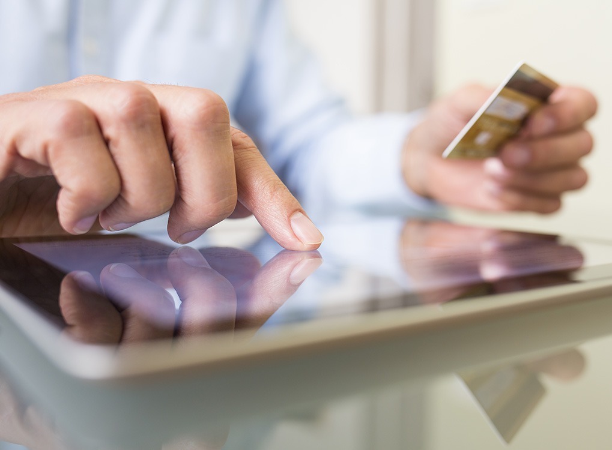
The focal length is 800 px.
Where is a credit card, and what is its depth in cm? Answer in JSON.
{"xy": [502, 114], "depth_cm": 39.8}
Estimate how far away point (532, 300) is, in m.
0.23
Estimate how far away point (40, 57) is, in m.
0.52
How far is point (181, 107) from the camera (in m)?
0.27
